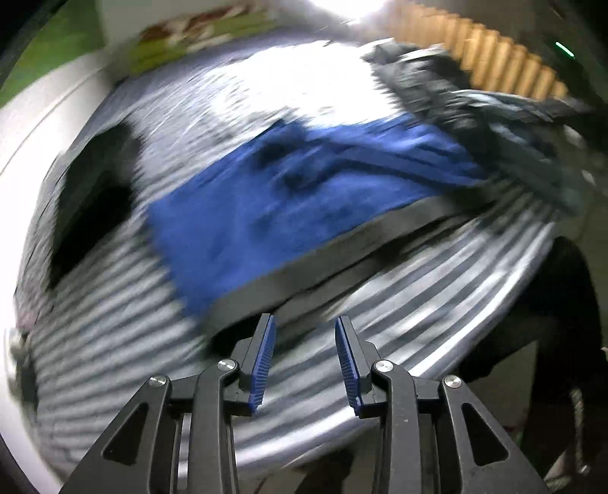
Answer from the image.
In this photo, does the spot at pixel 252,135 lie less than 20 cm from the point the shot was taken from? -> no
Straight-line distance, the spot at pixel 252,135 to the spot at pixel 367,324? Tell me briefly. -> ~32.1 cm
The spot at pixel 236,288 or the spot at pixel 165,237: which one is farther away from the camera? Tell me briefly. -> The spot at pixel 165,237, I'd say.
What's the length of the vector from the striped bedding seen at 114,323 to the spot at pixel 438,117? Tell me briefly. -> ~57.3 cm
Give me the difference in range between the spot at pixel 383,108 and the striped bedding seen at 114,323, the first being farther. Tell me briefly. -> Looks like 16.8 cm.
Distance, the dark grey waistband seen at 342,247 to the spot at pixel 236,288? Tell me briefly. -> ~10.9 cm
